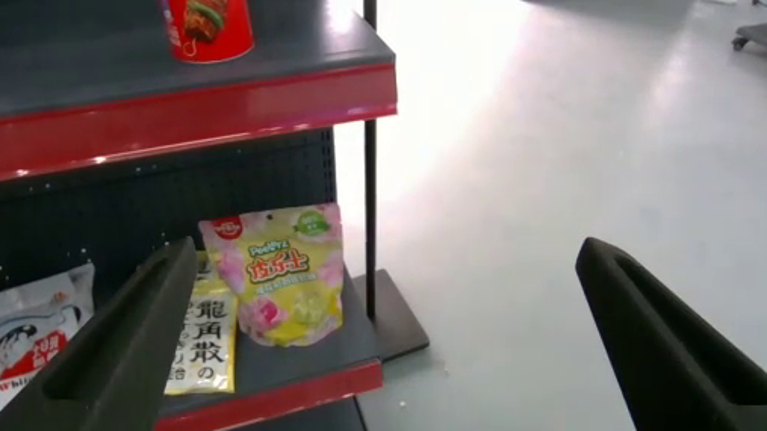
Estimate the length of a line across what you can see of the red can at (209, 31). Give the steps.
Actual span ≈ 6.2 cm
Endpoints: (168, 31), (251, 31)
Span in the image = 251 - 168 = 83 px
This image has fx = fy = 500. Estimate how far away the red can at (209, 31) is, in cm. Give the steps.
Distance = focal length · actual span / span in the image = 500 · 6.2 / 83 = 37.3 cm
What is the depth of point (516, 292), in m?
1.475
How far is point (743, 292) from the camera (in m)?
1.472
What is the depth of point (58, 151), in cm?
34.3
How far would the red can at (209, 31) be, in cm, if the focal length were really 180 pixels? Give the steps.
Distance = focal length · actual span / span in the image = 180 · 6.2 / 83 = 13.4 cm
